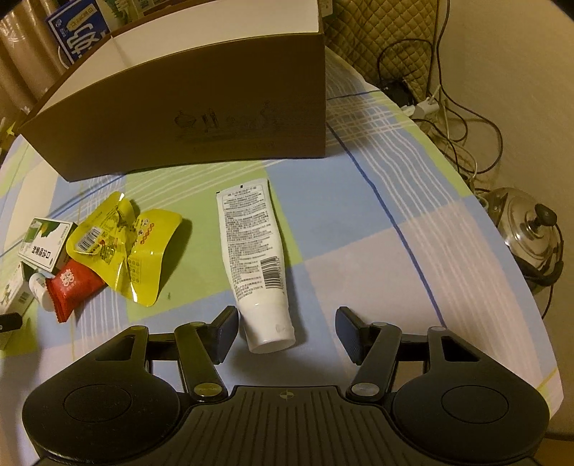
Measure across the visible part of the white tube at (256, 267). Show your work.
Real size ≈ 4.0 cm
Edges: (226, 273), (284, 262)
Size in pixels = √((284 − 226)² + (273 − 262)²) = 59 px
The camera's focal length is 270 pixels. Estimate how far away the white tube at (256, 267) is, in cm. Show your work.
Distance from the camera = focal length × real size ÷ size in pixels = 270 × 4.0 ÷ 59 = 18.3 cm
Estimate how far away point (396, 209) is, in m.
0.197
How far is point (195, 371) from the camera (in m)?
0.065
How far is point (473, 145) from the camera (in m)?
0.597
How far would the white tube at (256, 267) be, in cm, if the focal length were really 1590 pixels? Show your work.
Distance from the camera = focal length × real size ÷ size in pixels = 1590 × 4.0 ÷ 59 = 107.8 cm
